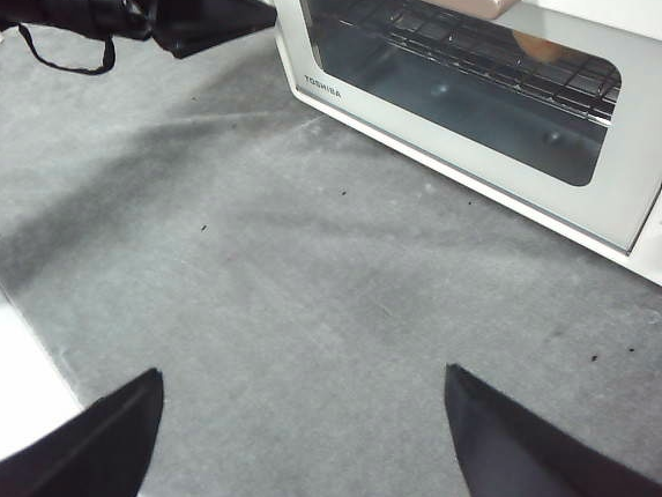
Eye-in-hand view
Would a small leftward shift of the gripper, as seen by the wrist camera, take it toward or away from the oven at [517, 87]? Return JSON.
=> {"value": "away from"}
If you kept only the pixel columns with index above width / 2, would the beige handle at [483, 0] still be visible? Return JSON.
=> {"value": "yes"}
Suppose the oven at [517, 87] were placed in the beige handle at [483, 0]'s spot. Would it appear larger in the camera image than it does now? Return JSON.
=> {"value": "yes"}
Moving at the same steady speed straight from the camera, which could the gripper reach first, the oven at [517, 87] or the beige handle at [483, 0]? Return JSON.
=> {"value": "the beige handle"}
